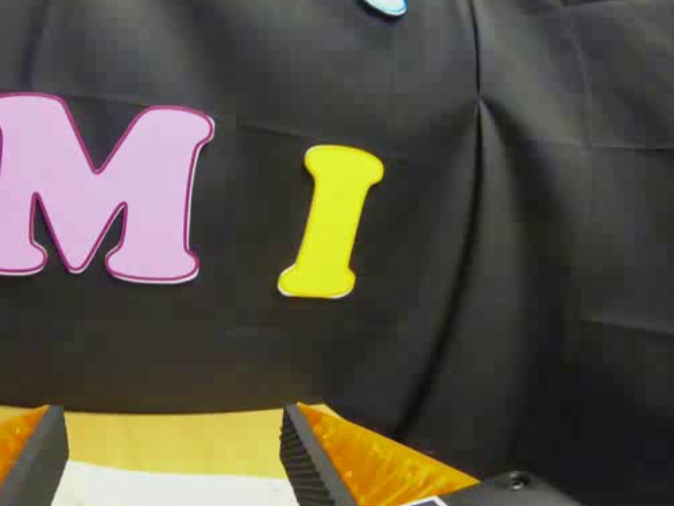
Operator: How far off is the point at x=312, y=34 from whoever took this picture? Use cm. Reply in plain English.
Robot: Seen from the camera, the point at x=312, y=34 lies at a depth of 64.8 cm.
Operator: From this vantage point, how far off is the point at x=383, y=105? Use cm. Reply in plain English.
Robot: Along the camera's viewing axis, the point at x=383, y=105 is 75.2 cm out.
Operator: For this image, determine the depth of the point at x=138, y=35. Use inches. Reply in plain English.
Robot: In this image, the depth of the point at x=138, y=35 is roughly 19.5 in.
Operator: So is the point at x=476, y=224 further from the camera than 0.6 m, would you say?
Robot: Yep
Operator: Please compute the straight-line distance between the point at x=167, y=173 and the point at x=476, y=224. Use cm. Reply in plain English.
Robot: The distance separating the point at x=167, y=173 and the point at x=476, y=224 is roughly 65.8 cm.
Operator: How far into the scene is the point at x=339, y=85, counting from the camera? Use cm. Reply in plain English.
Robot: The estimated depth of the point at x=339, y=85 from the camera is 69.2 cm.
